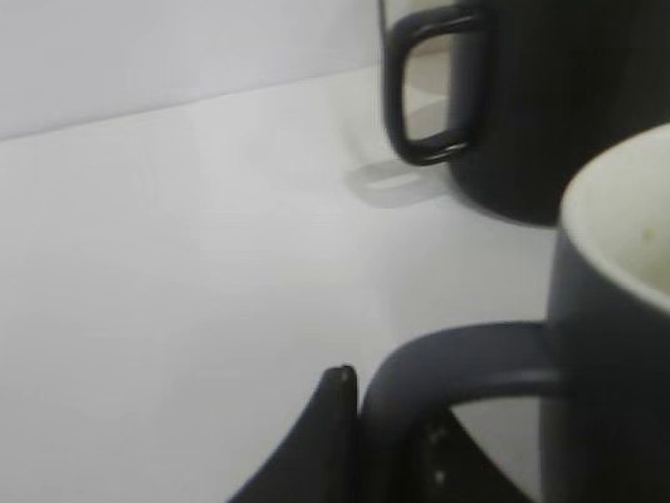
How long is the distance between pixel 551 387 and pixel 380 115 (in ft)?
0.791

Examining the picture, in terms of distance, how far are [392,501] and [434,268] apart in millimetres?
124

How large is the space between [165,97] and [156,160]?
0.061 meters

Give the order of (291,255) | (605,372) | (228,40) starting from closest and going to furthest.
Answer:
(605,372) < (291,255) < (228,40)

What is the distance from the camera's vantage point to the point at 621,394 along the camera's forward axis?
0.248 ft

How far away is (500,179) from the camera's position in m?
0.219

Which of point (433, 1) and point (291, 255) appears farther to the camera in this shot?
point (433, 1)

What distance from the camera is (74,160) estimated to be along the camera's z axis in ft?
1.024

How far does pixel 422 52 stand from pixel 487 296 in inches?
8.31

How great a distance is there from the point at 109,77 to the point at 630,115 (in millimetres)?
258

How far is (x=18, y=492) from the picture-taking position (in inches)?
6.47

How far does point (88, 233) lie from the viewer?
0.258m

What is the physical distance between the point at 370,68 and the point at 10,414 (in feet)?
0.845

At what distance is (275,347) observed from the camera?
192 mm

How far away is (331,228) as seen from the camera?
23.9 cm

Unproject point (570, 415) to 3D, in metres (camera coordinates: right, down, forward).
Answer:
(0.033, 0.023, 0.087)

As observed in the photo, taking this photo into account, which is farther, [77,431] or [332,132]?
[332,132]

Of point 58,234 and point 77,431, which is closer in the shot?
point 77,431

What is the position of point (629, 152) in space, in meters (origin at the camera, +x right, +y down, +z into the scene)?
(0.051, -0.017, 0.107)

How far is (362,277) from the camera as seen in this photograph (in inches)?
8.36

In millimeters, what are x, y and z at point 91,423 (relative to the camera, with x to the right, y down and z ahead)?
(-69, 48, 179)

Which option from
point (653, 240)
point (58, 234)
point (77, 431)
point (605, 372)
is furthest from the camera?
point (58, 234)

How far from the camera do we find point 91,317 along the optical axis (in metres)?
0.216
